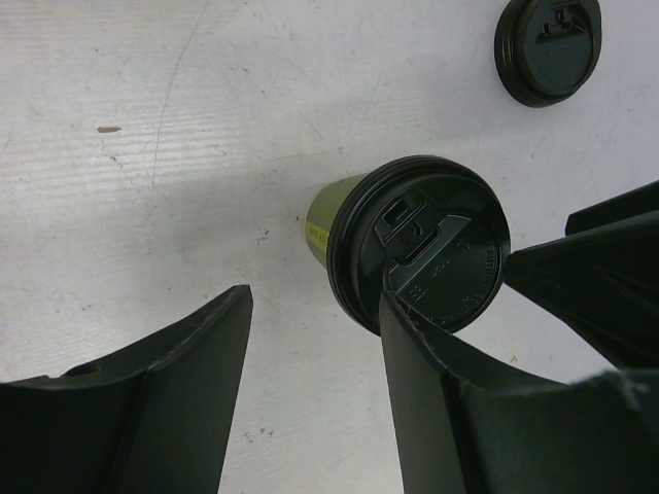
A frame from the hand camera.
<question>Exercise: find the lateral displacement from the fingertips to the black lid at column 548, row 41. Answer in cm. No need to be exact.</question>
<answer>Should be 17 cm to the right.</answer>
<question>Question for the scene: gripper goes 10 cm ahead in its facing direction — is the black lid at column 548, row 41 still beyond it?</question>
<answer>Yes.</answer>
